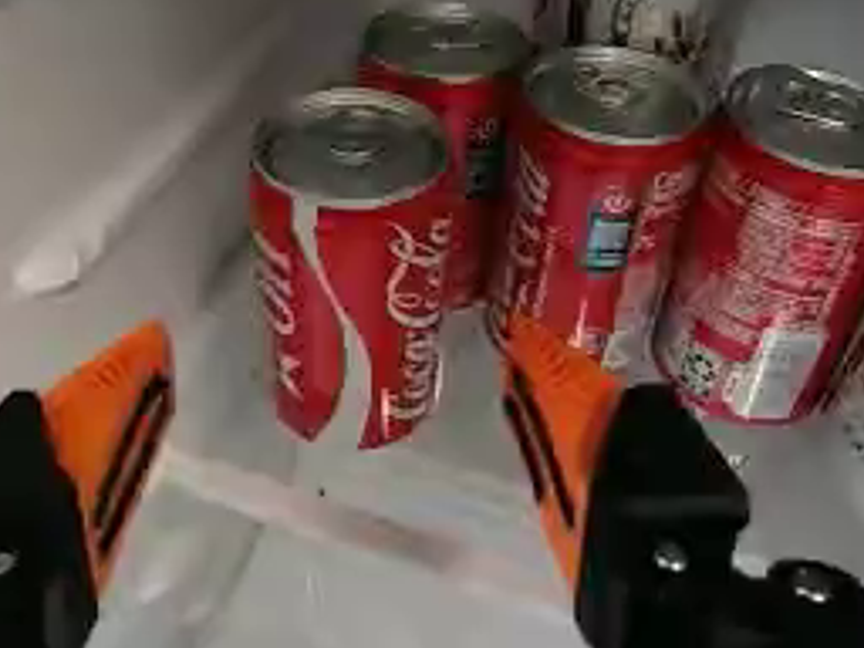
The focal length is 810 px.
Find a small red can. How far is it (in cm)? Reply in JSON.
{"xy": [352, 190], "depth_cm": 20.2}
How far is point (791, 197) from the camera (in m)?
0.212
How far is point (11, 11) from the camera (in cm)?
18.4
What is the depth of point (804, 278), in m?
0.220
